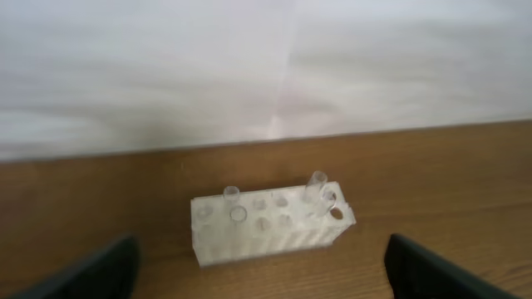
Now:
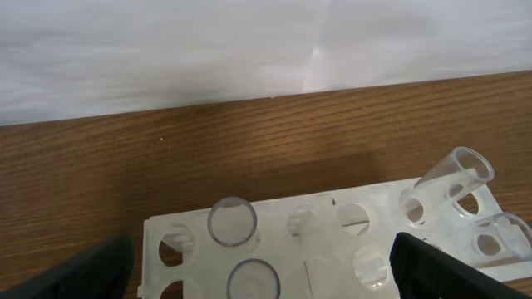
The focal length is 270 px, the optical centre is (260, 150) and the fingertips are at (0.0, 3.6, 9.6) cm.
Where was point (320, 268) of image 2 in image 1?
[266, 222]
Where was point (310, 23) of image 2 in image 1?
[270, 105]
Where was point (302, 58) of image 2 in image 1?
[266, 121]
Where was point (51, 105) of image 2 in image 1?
[112, 144]
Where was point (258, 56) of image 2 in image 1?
[241, 120]
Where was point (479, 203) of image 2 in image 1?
[336, 197]
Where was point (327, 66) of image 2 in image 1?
[281, 126]
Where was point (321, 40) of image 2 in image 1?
[277, 112]
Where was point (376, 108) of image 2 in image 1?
[311, 149]
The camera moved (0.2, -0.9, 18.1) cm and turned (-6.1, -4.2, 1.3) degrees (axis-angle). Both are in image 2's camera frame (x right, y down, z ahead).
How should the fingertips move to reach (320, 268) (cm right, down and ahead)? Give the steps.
Match in image 1: (266, 222)
Lens distortion: small
With the camera's turn undone = (266, 222) rotated by (6.1, 4.2, -1.3) degrees = (287, 192)
Disparity in y = 192 - 268 = -76 px
Pixels from centre = 192 - 150 = 42 px
Depth = (focal length × move down - pixels from centre × move ahead) / disparity = (270 × (-0.9) - 42 × 18.1) / (-76) = (-243 - 760.2) / (-76) = -1003.2 / (-76) = 13.2 cm
Right of the camera = (x - centre x) × depth / focal length = (320 - 260) × 13.2 / 270 = 2.9 cm
Down from the camera = (y - centre y) × depth / focal length = (268 - 150) × 13.2 / 270 = 5.8 cm
From the fingertips = (right, down, depth) - fingertips = (2.9, 5.8, 13.2) - (0.0, 3.6, 9.6) = (2.9, 2.2, 3.6) cm
Between the fingers? no
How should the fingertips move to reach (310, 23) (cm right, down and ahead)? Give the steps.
Match in image 1: (270, 105)
Lens distortion: small
With the camera's turn undone = (270, 105) rotated by (6.1, 4.2, -1.3) degrees = (289, 74)
Disparity in y = 74 - 23 = 51 px
Pixels from centre = 74 - 150 = -76 px
Depth = (focal length × move down - pixels from centre × move ahead) / disparity = (270 × (-0.9) - (-76) × 18.1) / 51 = (-243 - (-1375.6)) / 51 = 1132.6 / 51 = 22.2 cm
Right of the camera = (x - centre x) × depth / focal length = (310 - 260) × 22.2 / 270 = 4.1 cm
Down from the camera = (y - centre y) × depth / focal length = (23 - 150) × 22.2 / 270 = -10.4 cm
From the fingertips = (right, down, depth) - fingertips = (4.1, -10.4, 22.2) - (0.0, 3.6, 9.6) = (4.1, -14.0, 12.6) cm
Between the fingers? no
